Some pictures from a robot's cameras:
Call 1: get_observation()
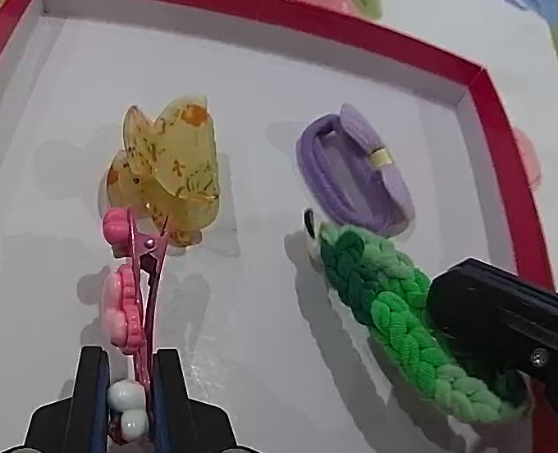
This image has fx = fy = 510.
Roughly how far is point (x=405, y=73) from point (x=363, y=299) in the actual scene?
Just about 128 millimetres.
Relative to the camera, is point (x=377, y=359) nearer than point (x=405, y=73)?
yes
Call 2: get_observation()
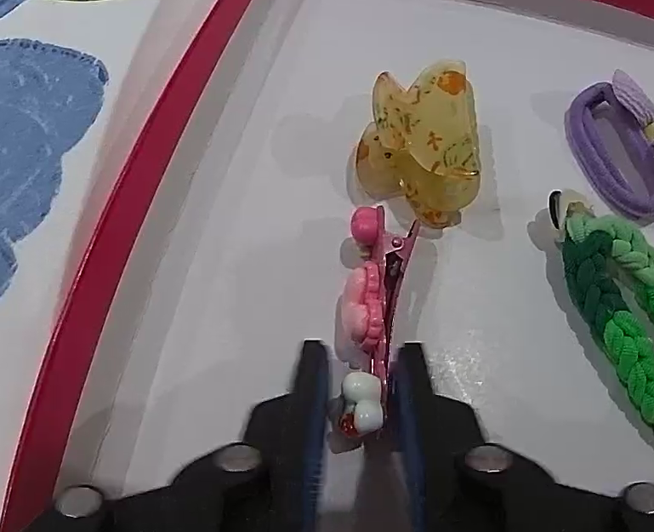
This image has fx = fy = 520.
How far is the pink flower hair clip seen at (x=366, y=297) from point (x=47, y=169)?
Looks like 104 millimetres.
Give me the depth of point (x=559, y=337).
Looks like 134 millimetres.
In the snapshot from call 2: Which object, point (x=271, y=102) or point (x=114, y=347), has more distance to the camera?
Looks like point (x=271, y=102).
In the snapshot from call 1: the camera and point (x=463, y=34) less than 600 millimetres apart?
yes
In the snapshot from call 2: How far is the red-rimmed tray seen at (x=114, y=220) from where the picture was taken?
Roughly 124 millimetres from the viewpoint.
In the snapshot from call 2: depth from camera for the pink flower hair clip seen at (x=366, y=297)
The pink flower hair clip seen at (x=366, y=297) sits about 125 millimetres away.
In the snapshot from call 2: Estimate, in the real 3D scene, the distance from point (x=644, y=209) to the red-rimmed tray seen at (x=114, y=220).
Roughly 154 millimetres in a straight line.
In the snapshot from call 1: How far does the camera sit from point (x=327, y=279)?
Maybe 171 millimetres.
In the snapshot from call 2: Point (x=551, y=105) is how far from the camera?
162 millimetres.
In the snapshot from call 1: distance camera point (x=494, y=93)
Point (x=494, y=93) sits about 217 millimetres away.
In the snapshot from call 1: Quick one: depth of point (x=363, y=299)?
The camera is 149 millimetres from point (x=363, y=299).
